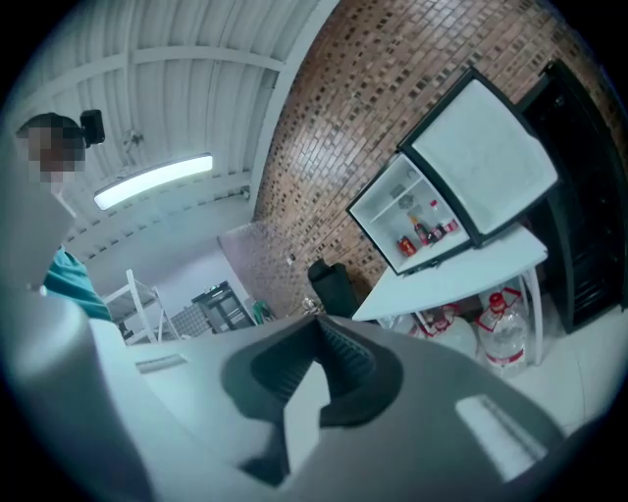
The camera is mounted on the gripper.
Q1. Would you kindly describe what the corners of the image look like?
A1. Black, with a rounded fisheye border

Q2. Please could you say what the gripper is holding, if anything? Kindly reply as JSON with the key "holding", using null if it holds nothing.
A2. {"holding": null}

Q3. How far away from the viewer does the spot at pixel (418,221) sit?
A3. 0.66 m

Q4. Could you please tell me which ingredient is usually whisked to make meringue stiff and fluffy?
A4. Egg whites

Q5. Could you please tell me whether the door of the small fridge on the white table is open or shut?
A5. Open

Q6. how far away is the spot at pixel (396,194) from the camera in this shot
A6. 0.69 m

